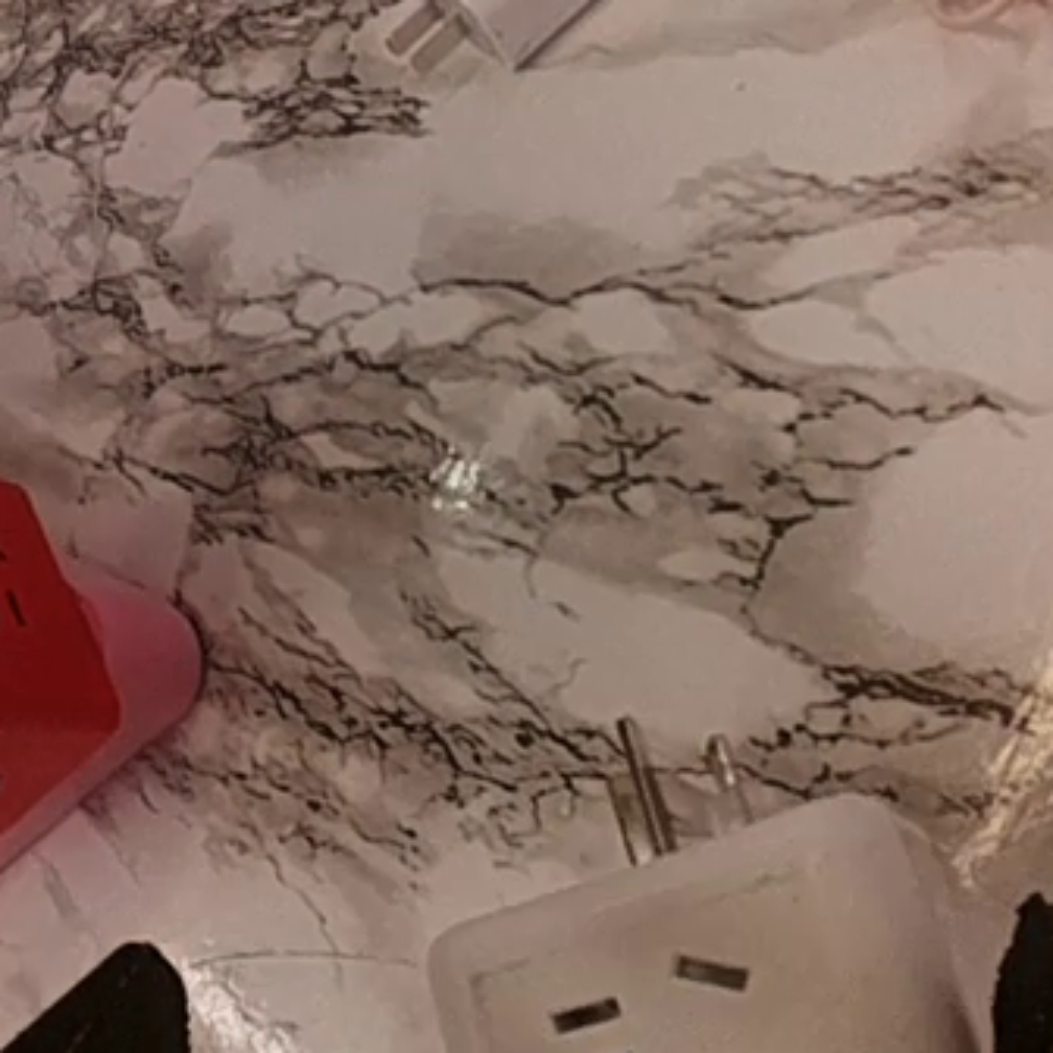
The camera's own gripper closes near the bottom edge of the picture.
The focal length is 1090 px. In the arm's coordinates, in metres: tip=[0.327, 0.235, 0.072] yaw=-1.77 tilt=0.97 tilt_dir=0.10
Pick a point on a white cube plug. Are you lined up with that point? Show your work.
White cube plug: at (722, 1035)
Where the gripper would land if lowered straight down: (594, 1006)
Error right in the image ≈ 0.012 m
Error up in the image ≈ -0.004 m
Image right, in the arm's axes = (cos(yaw), sin(yaw)) = (cos(-1.77), sin(-1.77)) = (-0.198, -0.980)
Image up, in the arm's axes = (-sin(yaw), cos(yaw)) = (0.980, -0.198)
Move = error right × image right + error up × image up = 0.012 × (-0.198, -0.980) + (-0.004) × (0.980, -0.198) = (-0.006, -0.011) m
Goal = tip + move = (0.327, 0.235) + (-0.006, -0.011) = (0.321, 0.224) m
Distance to move = √((-0.006)² + (-0.011)²) = 0.013 m
Lined up (within 0.02 m)? 0.013 < 0.02, so yes
